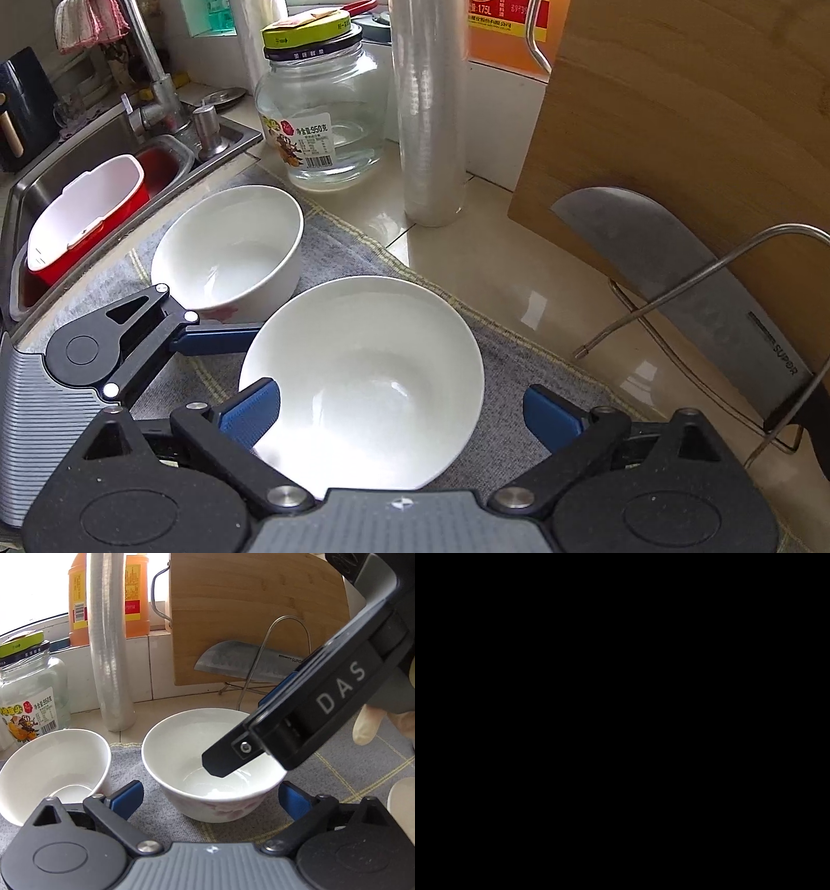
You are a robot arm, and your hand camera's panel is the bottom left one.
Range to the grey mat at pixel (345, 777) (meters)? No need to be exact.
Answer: 0.20 meters
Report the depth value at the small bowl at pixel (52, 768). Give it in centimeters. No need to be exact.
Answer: 17 centimeters
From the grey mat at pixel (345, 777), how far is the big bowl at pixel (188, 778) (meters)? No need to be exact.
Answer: 0.17 meters
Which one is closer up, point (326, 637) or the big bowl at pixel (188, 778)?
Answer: the big bowl at pixel (188, 778)
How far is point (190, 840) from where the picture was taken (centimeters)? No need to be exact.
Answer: 15 centimeters
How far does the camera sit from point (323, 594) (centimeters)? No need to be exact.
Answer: 31 centimeters
